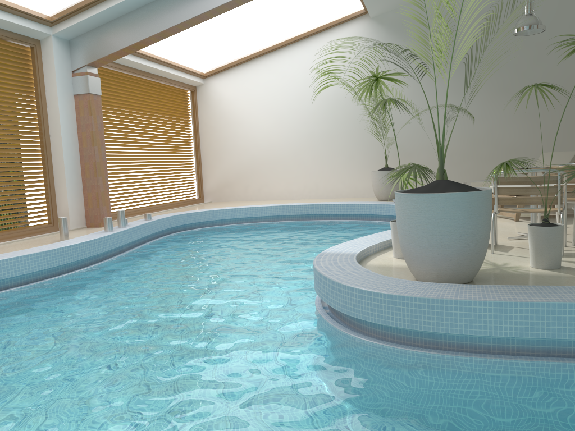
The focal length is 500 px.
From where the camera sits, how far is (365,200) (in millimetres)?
11047

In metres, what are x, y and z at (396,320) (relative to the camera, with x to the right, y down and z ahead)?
(0.65, 0.63, 2.99)

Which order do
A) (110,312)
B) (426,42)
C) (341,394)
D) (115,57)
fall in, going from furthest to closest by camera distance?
1. (115,57)
2. (110,312)
3. (426,42)
4. (341,394)

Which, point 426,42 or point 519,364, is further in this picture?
point 426,42

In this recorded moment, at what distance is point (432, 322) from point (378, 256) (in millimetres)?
1724

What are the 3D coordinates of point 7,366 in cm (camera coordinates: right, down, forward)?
(-171, 92, 305)

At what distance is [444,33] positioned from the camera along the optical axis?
3198 mm

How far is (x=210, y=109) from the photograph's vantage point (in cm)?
1283

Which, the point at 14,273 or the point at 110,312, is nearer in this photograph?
the point at 110,312

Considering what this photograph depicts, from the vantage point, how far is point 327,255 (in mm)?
4331

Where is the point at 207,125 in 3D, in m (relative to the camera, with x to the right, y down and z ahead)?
(-2.07, -2.32, 12.90)

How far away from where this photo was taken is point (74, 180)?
26.7ft

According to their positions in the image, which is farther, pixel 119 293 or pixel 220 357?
pixel 119 293

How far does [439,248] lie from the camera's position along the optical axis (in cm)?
328

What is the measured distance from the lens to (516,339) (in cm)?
282

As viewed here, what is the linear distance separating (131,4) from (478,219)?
21.0 feet

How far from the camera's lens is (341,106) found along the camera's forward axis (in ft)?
39.0

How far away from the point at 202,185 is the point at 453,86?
660 cm

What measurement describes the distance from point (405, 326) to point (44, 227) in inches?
260

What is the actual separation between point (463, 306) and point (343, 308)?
2.66 feet

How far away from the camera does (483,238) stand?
3314 millimetres

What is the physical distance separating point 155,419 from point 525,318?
1.98 metres

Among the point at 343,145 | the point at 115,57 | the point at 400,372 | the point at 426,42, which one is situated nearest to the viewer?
the point at 400,372
